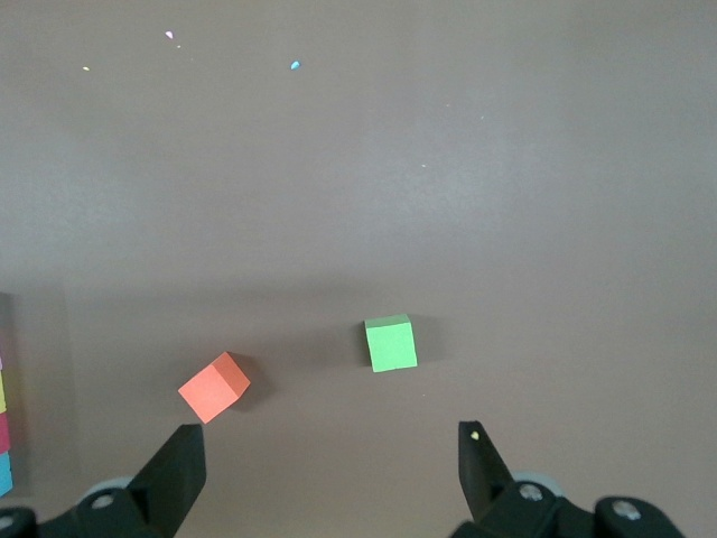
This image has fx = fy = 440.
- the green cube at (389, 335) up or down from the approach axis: down
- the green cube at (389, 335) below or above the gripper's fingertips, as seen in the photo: above
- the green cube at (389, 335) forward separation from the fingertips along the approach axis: 39cm
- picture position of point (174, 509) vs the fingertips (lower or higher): lower
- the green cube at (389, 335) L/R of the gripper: right
